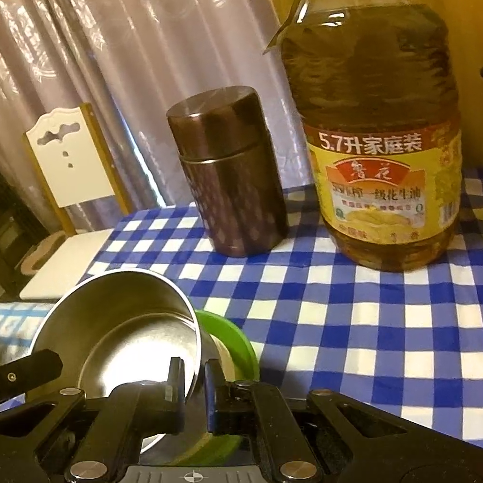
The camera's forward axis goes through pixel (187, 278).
With the camera at the origin and axes x right, y down, z forward, what are the coordinates of the brown cylindrical metal canister in metres?
Answer:
(0.044, -0.121, 0.378)
